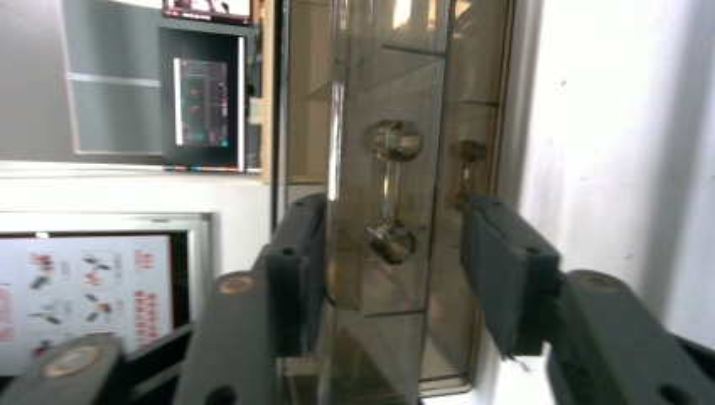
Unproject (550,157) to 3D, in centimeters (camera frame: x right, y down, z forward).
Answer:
(8.0, -1.8, 15.0)

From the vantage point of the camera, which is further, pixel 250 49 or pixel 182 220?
pixel 250 49

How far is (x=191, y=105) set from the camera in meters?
1.583

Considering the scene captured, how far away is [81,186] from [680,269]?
1473 millimetres

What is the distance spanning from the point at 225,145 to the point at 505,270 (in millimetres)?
1694

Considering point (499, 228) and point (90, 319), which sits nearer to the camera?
point (499, 228)

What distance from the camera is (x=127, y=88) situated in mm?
1606

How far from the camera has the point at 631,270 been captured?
11.6 centimetres

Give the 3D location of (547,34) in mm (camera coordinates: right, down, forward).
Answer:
(80, -70, 152)

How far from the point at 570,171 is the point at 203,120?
1.681 meters

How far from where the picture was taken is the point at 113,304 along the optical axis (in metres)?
1.266

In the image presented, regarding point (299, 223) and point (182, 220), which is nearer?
point (299, 223)

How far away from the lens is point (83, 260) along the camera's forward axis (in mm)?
1221

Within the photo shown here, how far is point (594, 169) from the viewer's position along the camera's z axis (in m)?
0.129

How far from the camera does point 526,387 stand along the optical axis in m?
0.161

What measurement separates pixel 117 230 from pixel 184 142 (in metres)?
0.530

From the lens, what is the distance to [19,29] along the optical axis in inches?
62.58

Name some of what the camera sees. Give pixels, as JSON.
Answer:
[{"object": "clear bar handle", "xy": [388, 189]}, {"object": "box", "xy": [422, 102]}]
